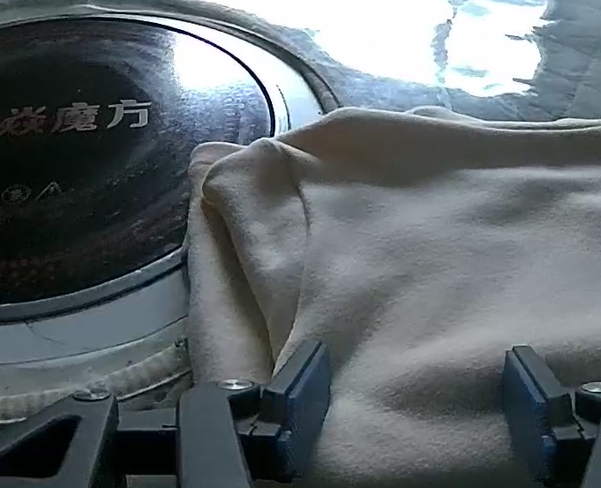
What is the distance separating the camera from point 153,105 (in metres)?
0.311

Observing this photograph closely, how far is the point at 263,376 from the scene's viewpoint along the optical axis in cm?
18.1

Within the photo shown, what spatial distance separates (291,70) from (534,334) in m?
0.219

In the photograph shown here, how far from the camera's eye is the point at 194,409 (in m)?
0.102

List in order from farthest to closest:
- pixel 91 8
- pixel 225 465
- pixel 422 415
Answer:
pixel 91 8 → pixel 422 415 → pixel 225 465

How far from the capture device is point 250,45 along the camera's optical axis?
1.202ft

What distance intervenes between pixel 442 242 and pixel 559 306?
1.76 inches

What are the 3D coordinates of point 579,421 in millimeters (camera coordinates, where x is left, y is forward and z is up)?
(-46, 101, -31)

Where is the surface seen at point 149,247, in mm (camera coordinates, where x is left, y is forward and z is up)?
(56, 239, -2)

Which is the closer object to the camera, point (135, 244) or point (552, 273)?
point (552, 273)

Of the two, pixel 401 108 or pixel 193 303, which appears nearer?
pixel 193 303

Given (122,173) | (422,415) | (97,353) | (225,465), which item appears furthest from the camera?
(122,173)

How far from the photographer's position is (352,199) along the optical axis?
22.9 cm

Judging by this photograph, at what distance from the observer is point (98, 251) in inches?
9.28

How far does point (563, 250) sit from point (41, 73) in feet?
0.897

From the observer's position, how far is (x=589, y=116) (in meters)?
0.333

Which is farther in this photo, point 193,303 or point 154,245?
point 154,245

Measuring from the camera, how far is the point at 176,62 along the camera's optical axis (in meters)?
0.343

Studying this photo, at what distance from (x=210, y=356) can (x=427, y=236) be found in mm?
83

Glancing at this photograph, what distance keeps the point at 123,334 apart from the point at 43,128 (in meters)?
0.131

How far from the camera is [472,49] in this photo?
1.256 feet

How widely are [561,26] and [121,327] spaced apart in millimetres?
378

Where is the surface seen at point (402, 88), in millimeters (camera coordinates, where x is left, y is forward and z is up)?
(-53, 335, 81)
